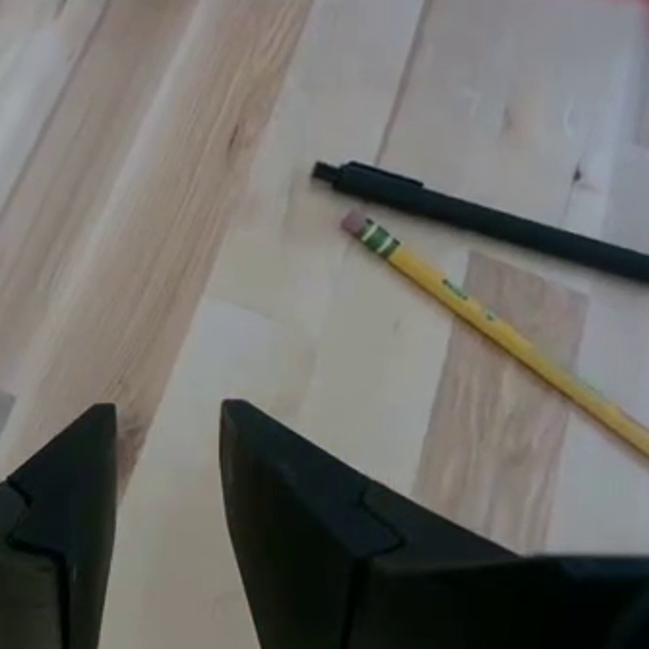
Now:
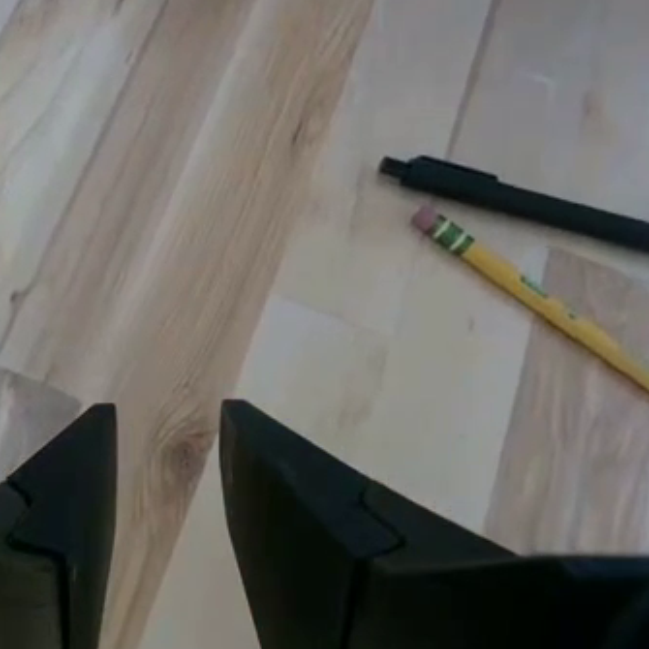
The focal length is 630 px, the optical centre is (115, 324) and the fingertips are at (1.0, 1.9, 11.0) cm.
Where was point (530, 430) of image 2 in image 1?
[449, 427]
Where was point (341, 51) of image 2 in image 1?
[278, 58]
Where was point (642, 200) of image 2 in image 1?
[555, 209]
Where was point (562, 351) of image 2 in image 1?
[481, 351]
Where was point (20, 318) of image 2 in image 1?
out of view
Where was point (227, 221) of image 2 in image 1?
[164, 222]
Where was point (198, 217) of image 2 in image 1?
[135, 217]
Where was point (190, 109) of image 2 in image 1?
[130, 110]
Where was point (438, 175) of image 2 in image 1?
[367, 180]
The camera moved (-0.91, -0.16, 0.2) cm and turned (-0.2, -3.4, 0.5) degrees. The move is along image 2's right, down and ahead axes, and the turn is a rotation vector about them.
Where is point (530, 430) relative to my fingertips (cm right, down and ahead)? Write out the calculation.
Same point in image 1: (449, 427)
Lens distortion: small
Without the rotation = (449, 427) rotated by (0.2, 3.4, -0.5) degrees = (499, 425)
Shift in x = 499 - 530 = -31 px
Pixels from centre = 499 - 115 = 384 px
Depth = (focal length × move right - pixels from centre × move ahead) / shift = (630 × (-0.91) - 384 × 0.2) / (-31) = (-573.3 - 76.8) / (-31) = -650.1 / (-31) = 21.0 cm
Right of the camera ≈ 14.0 cm
Down from the camera ≈ 3.6 cm
From the fingertips = (right, down, depth) - fingertips = (14.0, 3.6, 21.0) - (1.0, 1.9, 11.0) = (13.0, 1.7, 10.0) cm
Would the fingertips close on that exact spot? no
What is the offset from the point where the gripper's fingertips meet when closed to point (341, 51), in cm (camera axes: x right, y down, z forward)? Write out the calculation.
Same point in image 1: (278, 58)
Lens distortion: small
Without the rotation = (278, 58) rotated by (0.2, 3.4, -0.5) degrees = (316, 49)
Shift in x = 316 - 341 = -25 px
Pixels from centre = 316 - 115 = 201 px
Depth = (focal length × move right - pixels from centre × move ahead) / shift = (630 × (-0.91) - 201 × 0.2) / (-25) = (-573.3 - 40.2) / (-25) = -613.5 / (-25) = 24.5 cm
Right of the camera = (x - centre x) × depth / focal length = (341 - 115) × 24.5 / 630 = 8.8 cm
Down from the camera = (y - centre y) × depth / focal length = (51 - 324) × 24.5 / 630 = -10.6 cm
From the fingertips = (right, down, depth) - fingertips = (8.8, -10.6, 24.5) - (1.0, 1.9, 11.0) = (7.8, -12.5, 13.5) cm
Would the fingertips close on that exact spot? no
